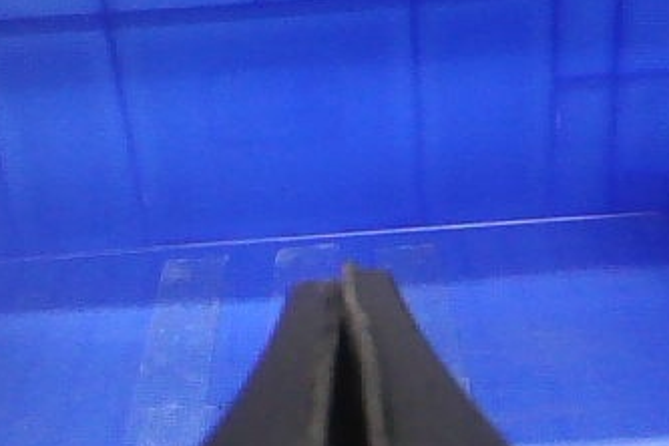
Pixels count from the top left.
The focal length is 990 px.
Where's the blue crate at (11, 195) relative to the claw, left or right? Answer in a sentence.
Relative to my fingers, the blue crate at (11, 195) is on my left.
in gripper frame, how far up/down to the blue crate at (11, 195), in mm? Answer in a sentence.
The gripper's vertical error to the blue crate at (11, 195), expressed in its own frame, is 151 millimeters down.
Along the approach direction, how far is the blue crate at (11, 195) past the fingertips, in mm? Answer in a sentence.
The along-axis distance from the fingertips to the blue crate at (11, 195) works out to 335 millimeters.
